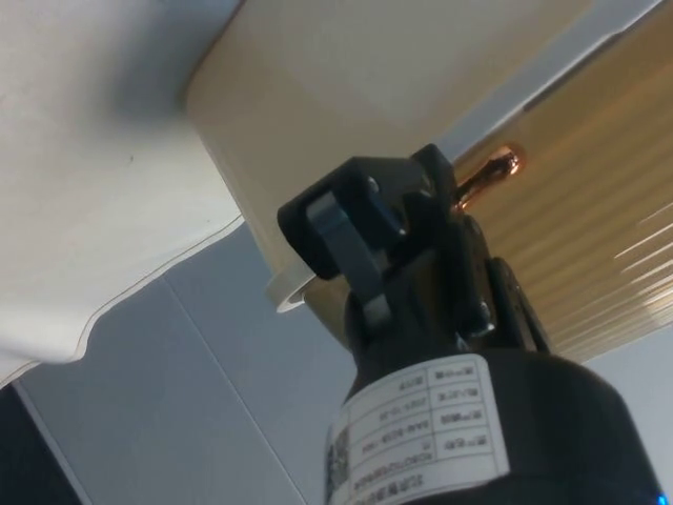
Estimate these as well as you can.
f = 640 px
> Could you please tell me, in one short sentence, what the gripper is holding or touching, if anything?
The gripper's tips are at a small, shiny copper-coloured knob on a ribbed tan surface.
> Between point 3,486 and point 189,54, what's closest to the camera? Tell me briefly.
point 189,54
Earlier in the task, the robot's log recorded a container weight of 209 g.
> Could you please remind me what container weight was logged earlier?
209 g
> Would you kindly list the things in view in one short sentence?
In view are a black gripper with a white label, a pale container with a ribbed tan top and a copper-coloured knob, a white sheet of material, and a grey panelled surface.
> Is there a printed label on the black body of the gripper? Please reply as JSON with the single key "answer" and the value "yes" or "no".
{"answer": "yes"}
> Could you estimate how far the ribbed lid near 590,201 is from the camera? Tell me briefly.
About 0.26m.
> Can you tell me whether point 203,461 or point 208,101 is closer to the camera? Answer in a sentence.
Point 208,101 sits closer.
